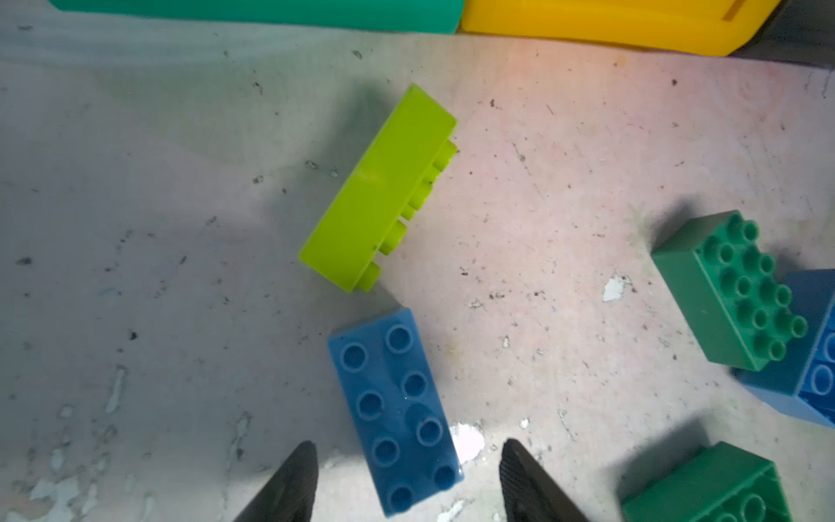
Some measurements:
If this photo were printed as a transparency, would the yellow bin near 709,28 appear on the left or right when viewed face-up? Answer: Right.
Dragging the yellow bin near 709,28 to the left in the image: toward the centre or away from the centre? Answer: Toward the centre.
